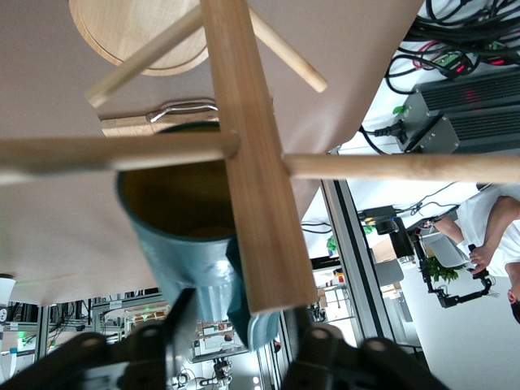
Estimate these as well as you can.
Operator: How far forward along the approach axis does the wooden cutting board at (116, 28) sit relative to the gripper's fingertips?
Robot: 152 mm more.
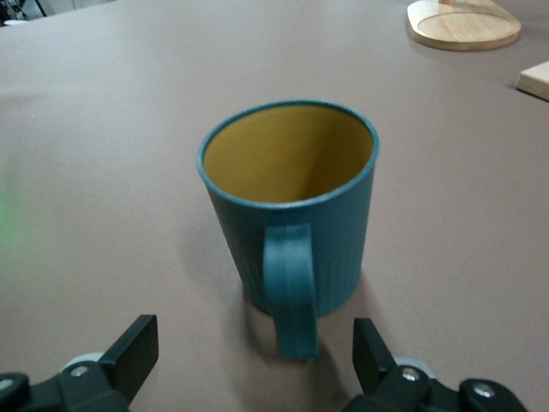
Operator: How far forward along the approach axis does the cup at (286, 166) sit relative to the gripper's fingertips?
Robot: 54 mm more.
